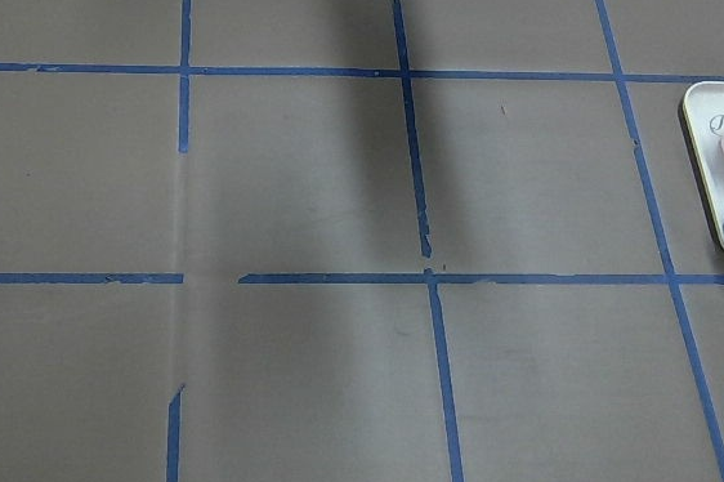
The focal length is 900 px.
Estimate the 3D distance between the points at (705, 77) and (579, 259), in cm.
28.1
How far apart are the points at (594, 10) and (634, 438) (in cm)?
48.4
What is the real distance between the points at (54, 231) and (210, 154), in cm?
17.3
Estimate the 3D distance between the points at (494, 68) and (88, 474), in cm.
59.0
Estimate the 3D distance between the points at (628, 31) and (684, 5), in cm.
7.9
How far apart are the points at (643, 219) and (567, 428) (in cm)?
23.5
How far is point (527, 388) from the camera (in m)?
0.82
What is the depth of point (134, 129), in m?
0.93
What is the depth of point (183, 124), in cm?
93.7
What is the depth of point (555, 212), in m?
0.91
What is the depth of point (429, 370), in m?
0.82
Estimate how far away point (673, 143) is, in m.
0.95
